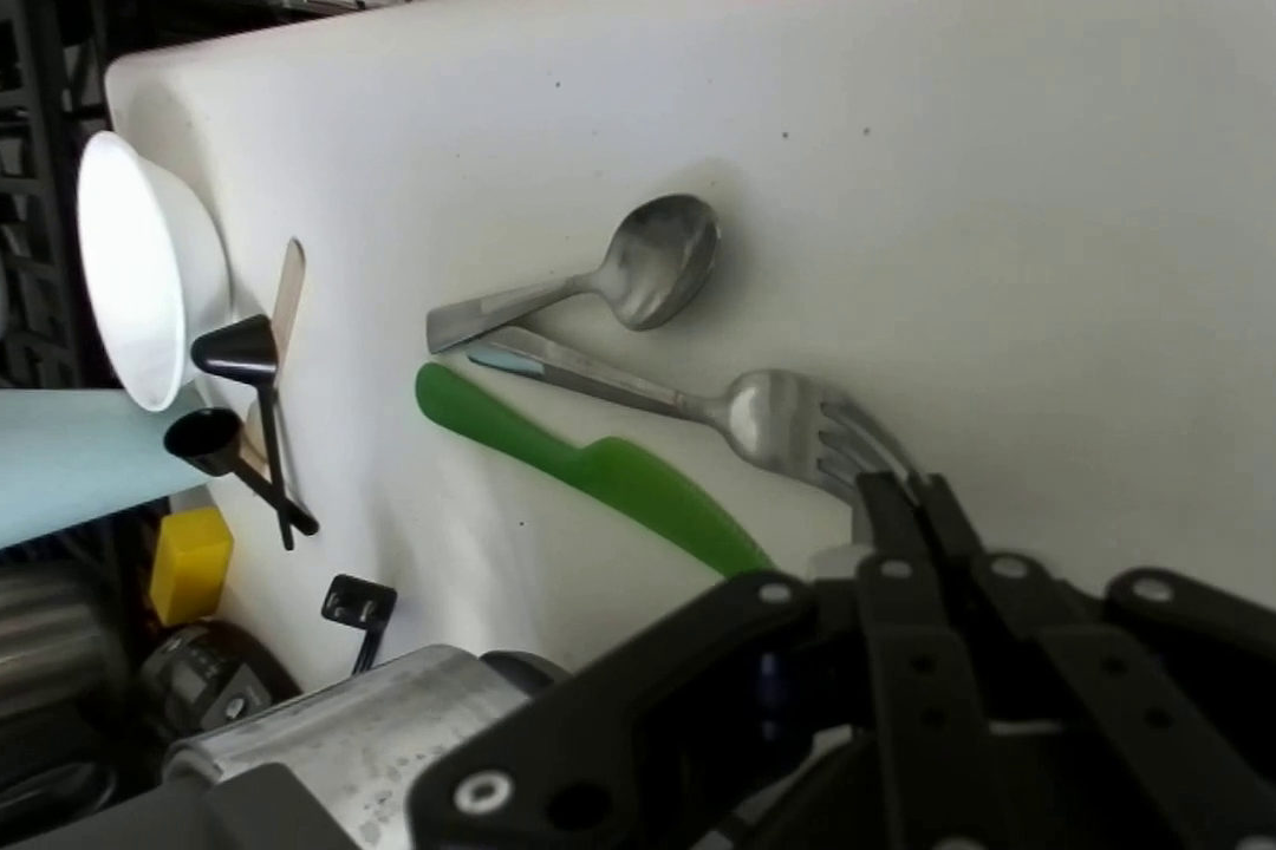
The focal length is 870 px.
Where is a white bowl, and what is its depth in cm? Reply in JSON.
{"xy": [125, 208], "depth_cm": 44.8}
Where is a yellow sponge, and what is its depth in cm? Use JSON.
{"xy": [194, 547], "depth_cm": 49.9}
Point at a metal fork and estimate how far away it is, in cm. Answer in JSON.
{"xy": [798, 429], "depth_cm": 20.9}
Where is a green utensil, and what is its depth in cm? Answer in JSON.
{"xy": [609, 470], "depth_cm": 26.7}
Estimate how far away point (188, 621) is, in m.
0.541
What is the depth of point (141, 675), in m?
0.516
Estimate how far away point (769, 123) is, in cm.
20.7
